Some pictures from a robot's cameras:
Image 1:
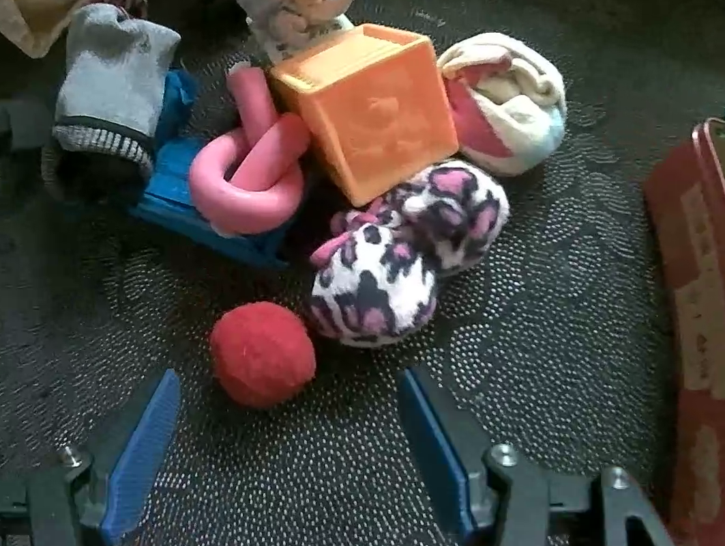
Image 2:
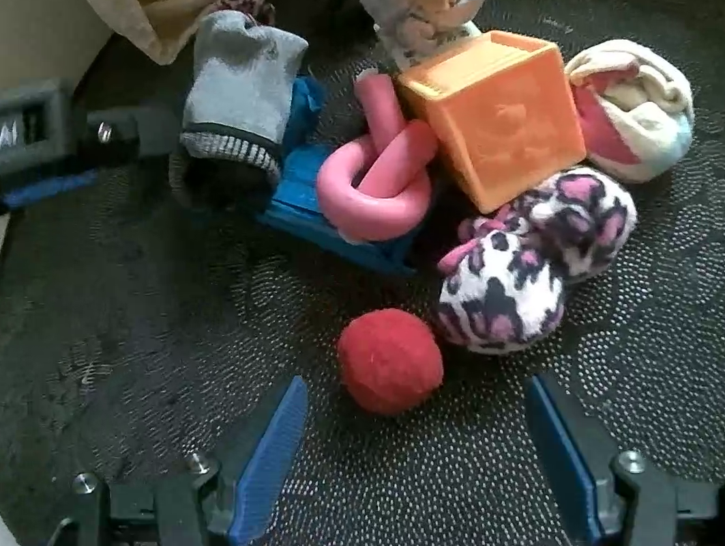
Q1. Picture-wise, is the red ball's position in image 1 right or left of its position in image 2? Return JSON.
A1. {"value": "left"}

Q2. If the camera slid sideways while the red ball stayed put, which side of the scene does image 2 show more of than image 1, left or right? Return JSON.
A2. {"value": "left"}

